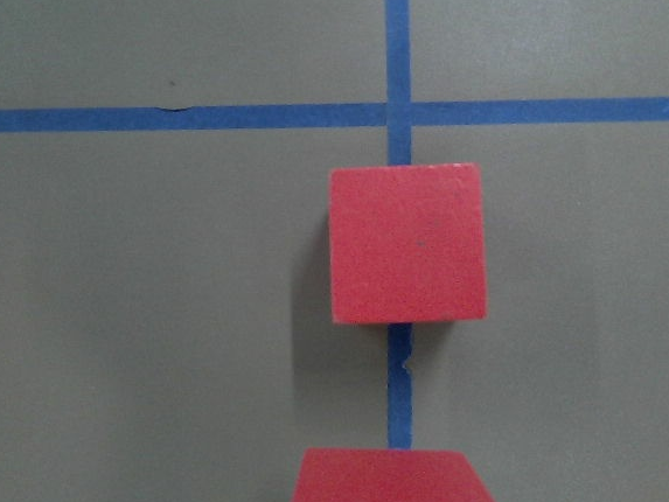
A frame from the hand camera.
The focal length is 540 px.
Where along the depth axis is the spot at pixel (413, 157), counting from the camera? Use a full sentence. The estimated depth of the spot at pixel (413, 157) from the camera is 225mm.
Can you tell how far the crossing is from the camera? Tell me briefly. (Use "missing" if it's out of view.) Judging by eye, the crossing is 227mm from the camera.
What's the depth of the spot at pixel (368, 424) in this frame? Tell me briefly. The depth of the spot at pixel (368, 424) is 220mm.
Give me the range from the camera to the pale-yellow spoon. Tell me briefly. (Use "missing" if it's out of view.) missing
